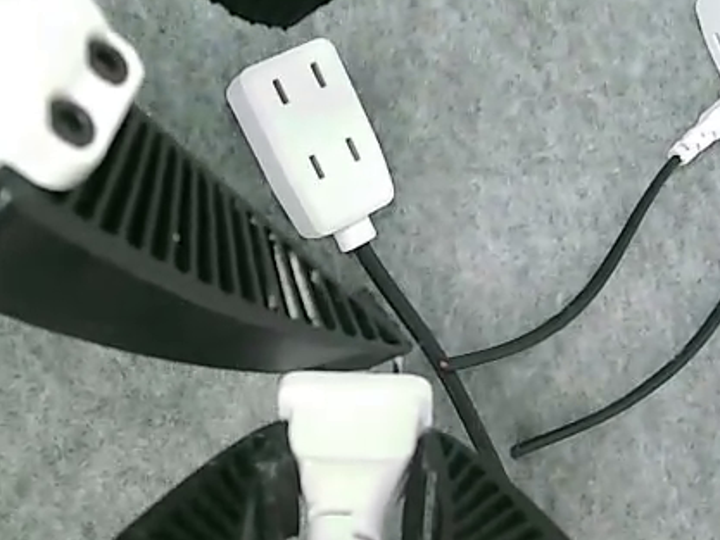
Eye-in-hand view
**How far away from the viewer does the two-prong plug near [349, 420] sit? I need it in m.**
0.126

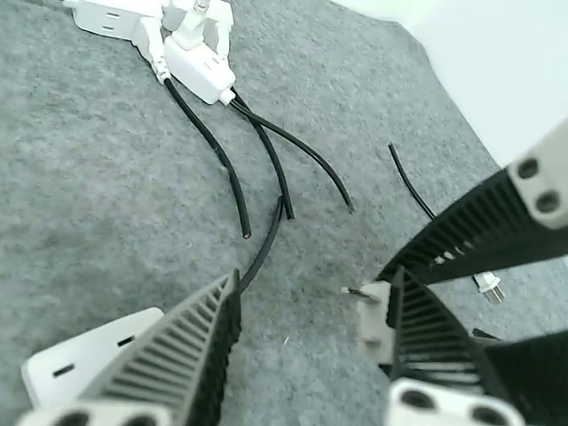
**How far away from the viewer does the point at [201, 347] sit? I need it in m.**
0.090

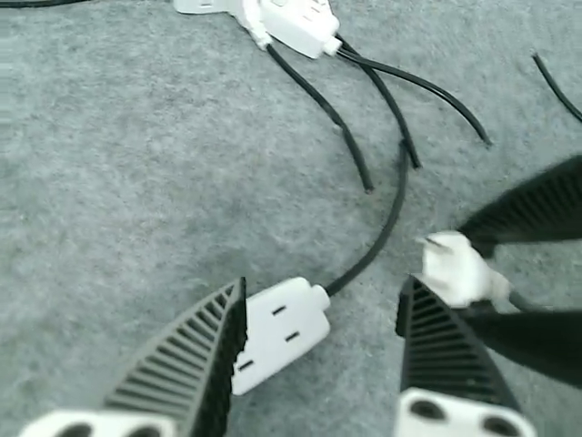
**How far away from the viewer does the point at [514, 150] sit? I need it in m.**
0.231

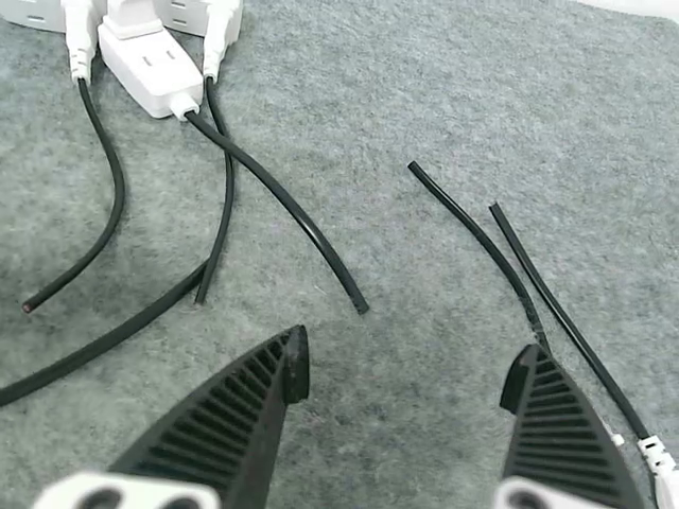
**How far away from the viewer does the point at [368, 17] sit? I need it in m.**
0.298

